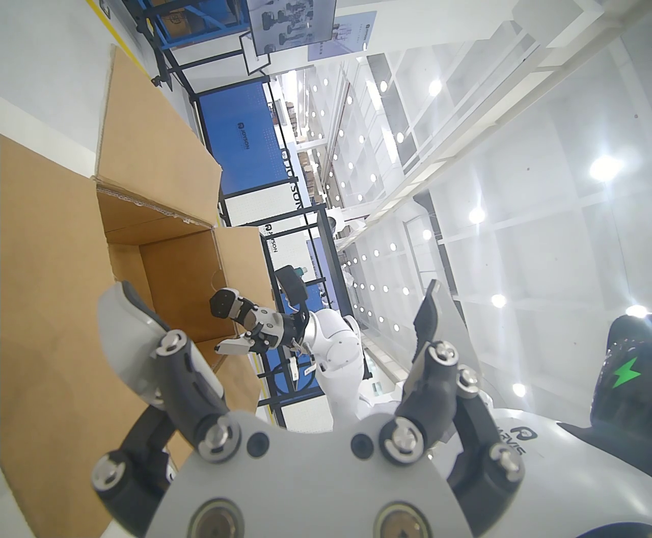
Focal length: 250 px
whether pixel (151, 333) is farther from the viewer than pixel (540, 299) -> No.
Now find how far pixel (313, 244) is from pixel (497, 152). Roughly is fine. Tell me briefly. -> approx 3.5 m
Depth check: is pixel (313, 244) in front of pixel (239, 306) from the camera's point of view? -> No.
